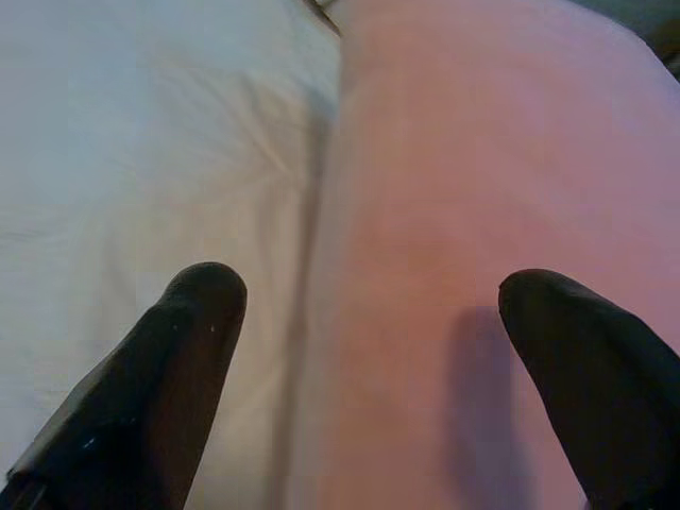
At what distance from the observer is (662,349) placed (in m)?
0.069

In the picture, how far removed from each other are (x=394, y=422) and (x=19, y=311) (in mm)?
176

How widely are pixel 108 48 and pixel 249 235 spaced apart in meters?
0.169

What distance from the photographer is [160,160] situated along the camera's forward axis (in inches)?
10.44

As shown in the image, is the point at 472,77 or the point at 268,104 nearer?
the point at 472,77

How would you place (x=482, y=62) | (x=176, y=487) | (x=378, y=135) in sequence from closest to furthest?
(x=176, y=487), (x=378, y=135), (x=482, y=62)

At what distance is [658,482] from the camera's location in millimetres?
61

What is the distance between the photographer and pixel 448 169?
15.4cm

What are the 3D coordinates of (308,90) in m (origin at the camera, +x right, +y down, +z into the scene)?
(-0.031, -0.144, 0.375)

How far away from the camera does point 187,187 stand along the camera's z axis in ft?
0.866

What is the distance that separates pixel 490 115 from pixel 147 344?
0.158 m

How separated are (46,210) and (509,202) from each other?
0.218m

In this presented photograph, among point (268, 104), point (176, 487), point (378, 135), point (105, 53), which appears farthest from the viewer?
point (268, 104)

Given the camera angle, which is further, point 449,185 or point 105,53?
point 105,53

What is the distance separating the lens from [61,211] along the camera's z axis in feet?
0.722

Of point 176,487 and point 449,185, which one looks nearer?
point 176,487

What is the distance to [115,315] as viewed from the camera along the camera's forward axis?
207 millimetres

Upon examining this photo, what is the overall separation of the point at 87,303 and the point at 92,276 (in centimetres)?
1.4

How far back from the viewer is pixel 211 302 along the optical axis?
8.6cm

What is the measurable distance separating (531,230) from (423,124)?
0.192 feet

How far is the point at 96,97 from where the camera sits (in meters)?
0.269

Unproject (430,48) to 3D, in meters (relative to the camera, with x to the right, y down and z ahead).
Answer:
(0.039, -0.096, 0.197)

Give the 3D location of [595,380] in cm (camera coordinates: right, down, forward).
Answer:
(4.2, 2.1, 7.2)
